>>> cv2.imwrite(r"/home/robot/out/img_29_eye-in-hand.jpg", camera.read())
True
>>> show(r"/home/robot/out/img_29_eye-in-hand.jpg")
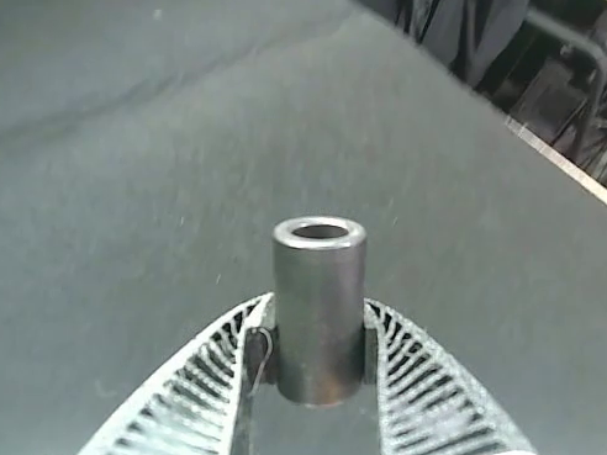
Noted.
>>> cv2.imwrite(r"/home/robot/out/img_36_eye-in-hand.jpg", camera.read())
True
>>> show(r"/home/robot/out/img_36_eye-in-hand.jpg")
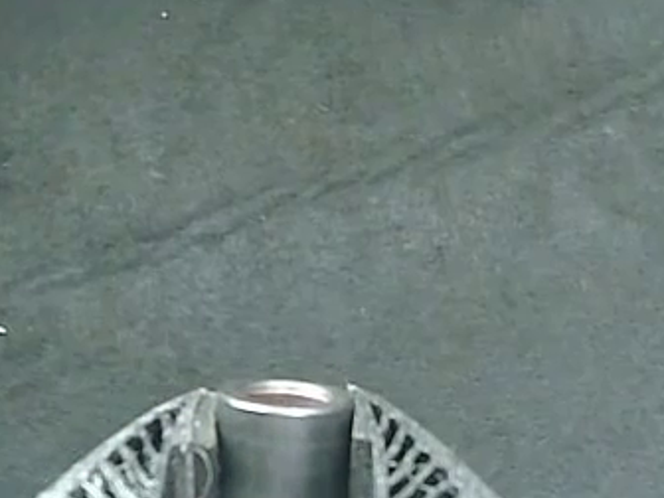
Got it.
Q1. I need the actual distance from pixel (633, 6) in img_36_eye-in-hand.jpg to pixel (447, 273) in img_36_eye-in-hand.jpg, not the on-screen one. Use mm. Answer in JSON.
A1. {"estimate_mm": 99}

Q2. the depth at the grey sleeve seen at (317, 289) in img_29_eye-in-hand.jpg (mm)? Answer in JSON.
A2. {"estimate_mm": 116}

